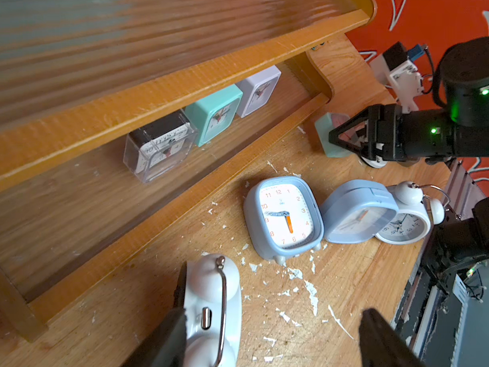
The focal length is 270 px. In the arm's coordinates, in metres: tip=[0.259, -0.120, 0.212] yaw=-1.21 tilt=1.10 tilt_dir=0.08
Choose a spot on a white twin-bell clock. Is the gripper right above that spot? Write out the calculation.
White twin-bell clock: pixel (209, 326)
Spot straight below the gripper: (163, 337)
Error right in the picture ≈ 0.014 m
Error up in the picture ≈ 0.003 m
Picture right, in the arm's axes = (cos(yaw), sin(yaw)) = (cos(-1.21), sin(-1.21)) = (0.353, -0.936)
Picture up, in the arm's axes = (-sin(yaw), cos(yaw)) = (0.936, 0.353)
Move = error right × picture right + error up × picture up = 0.014 × (0.353, -0.936) + 0.003 × (0.936, 0.353) = (0.008, -0.012) m
Target = tip + move = (0.259, -0.120) + (0.008, -0.012) = (0.267, -0.132) m
Length of the move = √(0.008² + (-0.012)²) = 0.014 m
Lined up (within 0.02 m)? 0.014 < 0.02, so yes
